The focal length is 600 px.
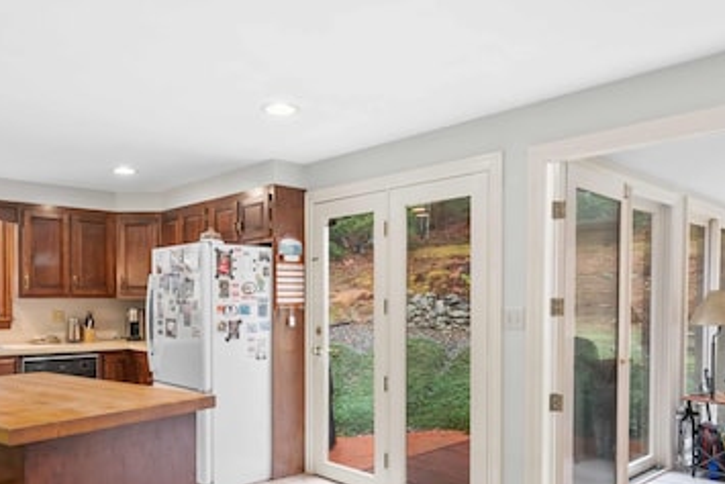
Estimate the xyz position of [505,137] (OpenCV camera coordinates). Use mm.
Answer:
(738, -530, 3386)

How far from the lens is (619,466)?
356 centimetres

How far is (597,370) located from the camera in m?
3.48

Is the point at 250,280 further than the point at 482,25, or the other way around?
the point at 250,280

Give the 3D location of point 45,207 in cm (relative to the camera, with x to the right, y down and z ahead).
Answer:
(-275, -30, 505)

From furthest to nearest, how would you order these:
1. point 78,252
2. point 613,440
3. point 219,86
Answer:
point 78,252 > point 613,440 > point 219,86

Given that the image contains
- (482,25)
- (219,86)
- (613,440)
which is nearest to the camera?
(482,25)

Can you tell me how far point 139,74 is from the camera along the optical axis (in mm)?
2739

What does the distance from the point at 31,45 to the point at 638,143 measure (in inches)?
103

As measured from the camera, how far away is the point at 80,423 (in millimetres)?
1700

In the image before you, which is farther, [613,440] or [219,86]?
[613,440]

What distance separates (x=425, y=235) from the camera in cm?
375

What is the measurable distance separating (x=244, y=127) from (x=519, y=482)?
8.19ft

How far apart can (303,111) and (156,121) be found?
2.80ft

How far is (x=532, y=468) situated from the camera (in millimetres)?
3095

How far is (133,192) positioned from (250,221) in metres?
1.71

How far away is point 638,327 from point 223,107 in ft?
10.3

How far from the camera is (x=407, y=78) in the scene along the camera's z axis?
289 centimetres

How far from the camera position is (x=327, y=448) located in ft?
14.0

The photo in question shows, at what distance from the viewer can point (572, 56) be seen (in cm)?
269

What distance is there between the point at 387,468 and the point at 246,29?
2.77 meters

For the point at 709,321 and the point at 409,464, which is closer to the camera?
the point at 409,464

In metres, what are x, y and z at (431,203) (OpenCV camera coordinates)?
(0.40, -0.21, 3.73)
